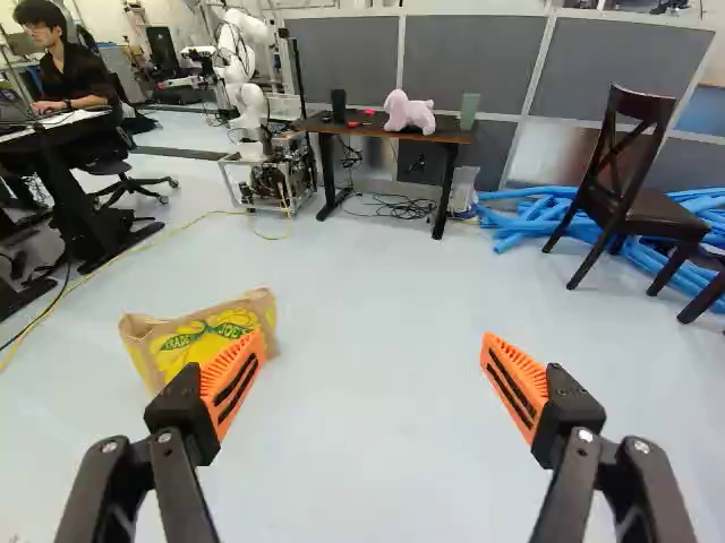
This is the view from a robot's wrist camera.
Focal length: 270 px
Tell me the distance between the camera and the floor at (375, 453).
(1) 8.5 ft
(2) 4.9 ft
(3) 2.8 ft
3

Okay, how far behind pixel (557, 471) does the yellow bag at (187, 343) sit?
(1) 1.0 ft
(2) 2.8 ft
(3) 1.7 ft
2

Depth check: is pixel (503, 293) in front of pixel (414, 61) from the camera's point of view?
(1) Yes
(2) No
1

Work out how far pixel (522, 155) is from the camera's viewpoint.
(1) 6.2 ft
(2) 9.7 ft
1

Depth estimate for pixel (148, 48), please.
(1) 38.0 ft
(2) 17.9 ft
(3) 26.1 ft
2

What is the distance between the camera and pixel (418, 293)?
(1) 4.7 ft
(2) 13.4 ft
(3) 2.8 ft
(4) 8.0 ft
1

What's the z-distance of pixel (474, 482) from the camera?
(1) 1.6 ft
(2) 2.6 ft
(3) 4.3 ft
2

